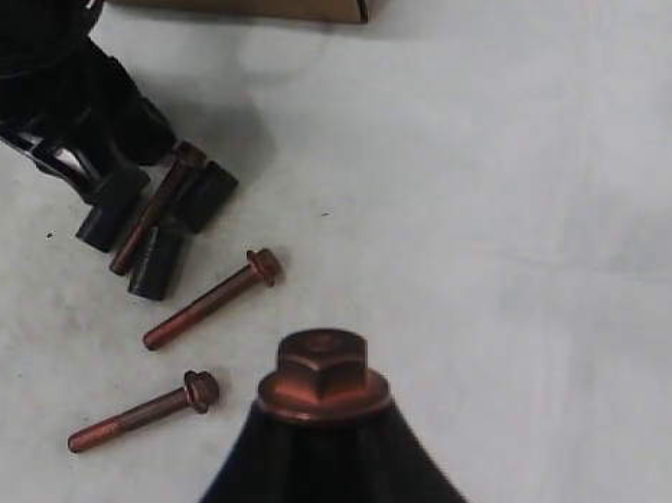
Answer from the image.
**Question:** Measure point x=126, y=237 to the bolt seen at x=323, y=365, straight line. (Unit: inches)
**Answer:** around 10.6 in

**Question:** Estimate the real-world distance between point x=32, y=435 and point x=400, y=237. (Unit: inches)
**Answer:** around 7.8 in

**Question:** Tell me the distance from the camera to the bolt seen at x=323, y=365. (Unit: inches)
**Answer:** around 3.9 in

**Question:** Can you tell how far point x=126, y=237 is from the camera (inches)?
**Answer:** around 13.7 in

